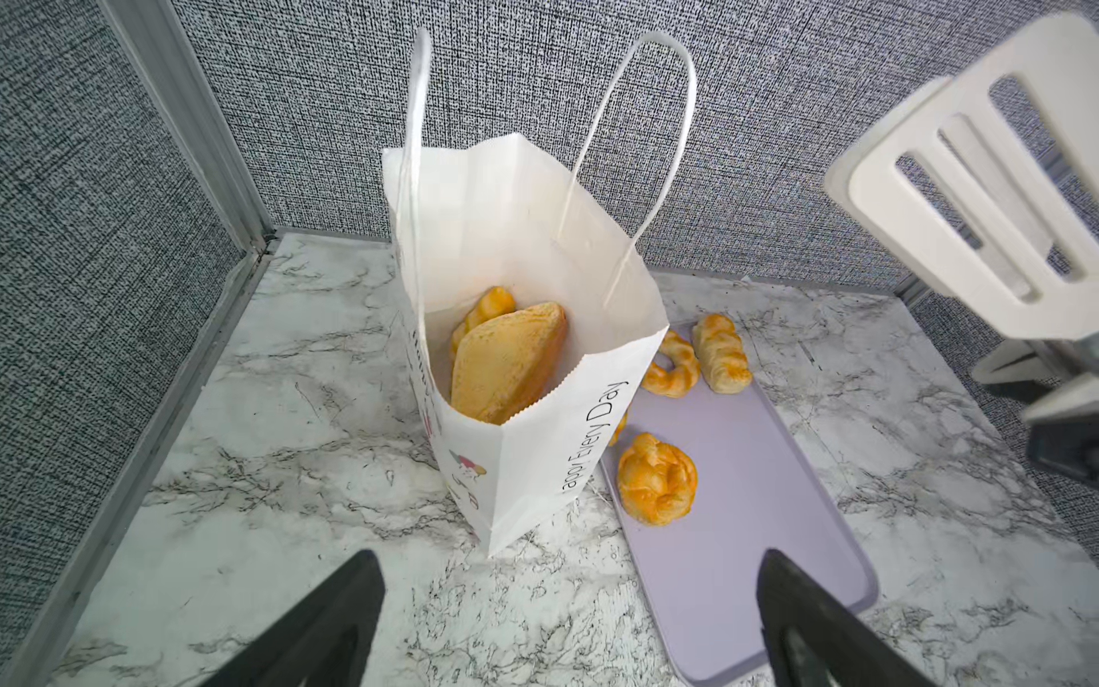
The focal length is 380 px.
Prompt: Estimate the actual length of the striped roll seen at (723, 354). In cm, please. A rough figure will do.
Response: 11 cm

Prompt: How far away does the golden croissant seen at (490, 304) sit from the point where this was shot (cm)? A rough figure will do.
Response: 39 cm

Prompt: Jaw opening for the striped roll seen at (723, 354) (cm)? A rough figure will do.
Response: 6 cm

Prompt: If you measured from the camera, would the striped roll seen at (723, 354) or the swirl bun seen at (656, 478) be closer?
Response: The swirl bun

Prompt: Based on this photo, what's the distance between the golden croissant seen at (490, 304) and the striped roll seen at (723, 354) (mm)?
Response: 324 mm

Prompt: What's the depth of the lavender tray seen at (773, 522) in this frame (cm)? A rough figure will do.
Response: 45 cm

